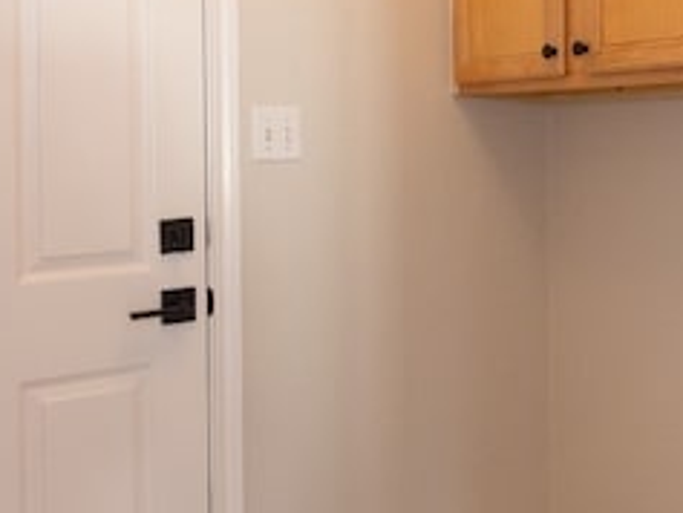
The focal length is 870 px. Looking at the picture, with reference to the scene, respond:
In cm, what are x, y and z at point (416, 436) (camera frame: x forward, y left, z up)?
(216, -19, -42)

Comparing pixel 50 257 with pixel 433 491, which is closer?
pixel 50 257

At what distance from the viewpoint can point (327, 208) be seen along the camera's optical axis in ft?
6.42

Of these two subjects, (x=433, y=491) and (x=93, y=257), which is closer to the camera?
(x=93, y=257)

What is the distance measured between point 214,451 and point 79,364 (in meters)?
0.34

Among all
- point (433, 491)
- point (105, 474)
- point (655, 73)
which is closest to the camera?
point (655, 73)

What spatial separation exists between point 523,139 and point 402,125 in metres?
0.37

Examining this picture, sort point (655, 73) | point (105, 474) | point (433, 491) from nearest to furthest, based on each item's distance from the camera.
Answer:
point (655, 73) < point (105, 474) < point (433, 491)

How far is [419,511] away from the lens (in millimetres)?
2191

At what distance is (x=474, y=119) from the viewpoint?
212 centimetres

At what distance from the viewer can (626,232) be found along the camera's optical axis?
205 centimetres

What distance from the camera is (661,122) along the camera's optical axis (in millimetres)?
1932

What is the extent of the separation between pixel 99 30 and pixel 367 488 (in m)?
1.18

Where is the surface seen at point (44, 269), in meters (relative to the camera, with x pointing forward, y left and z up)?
(1.69, 0.54, -0.01)

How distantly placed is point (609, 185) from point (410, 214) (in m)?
0.50

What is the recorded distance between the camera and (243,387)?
6.26 feet

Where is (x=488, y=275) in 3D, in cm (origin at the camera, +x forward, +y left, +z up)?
(220, -38, -4)

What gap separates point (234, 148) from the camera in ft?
5.94

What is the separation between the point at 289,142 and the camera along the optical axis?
1.89 meters

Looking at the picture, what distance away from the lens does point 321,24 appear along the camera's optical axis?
1.89 metres

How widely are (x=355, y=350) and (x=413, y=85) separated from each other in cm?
63

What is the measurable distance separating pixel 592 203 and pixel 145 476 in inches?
46.7
